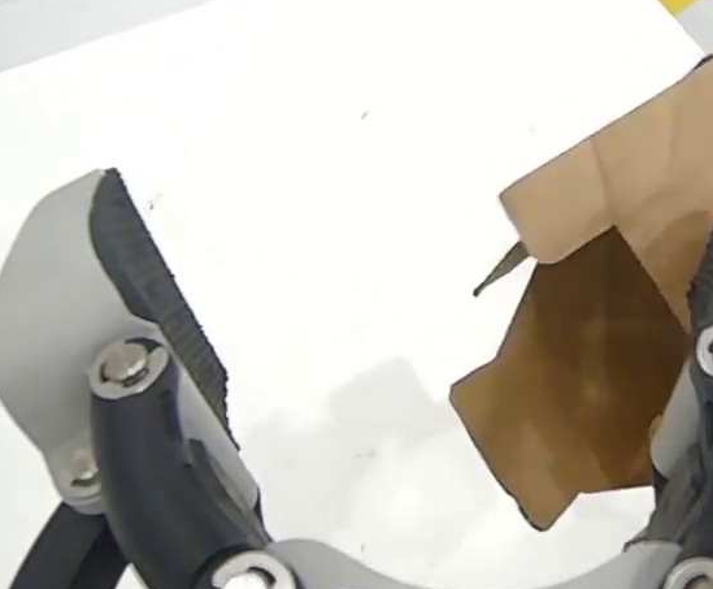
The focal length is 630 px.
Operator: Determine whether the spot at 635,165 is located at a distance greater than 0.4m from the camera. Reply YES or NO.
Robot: NO
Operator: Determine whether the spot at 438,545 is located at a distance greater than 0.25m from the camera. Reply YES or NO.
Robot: YES
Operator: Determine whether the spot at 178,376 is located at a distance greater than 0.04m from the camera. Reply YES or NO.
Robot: YES
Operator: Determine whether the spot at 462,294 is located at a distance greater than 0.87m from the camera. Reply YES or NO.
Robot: NO
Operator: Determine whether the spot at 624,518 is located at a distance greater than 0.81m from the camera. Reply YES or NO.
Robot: NO
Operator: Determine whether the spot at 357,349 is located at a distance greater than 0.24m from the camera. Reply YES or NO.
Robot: YES
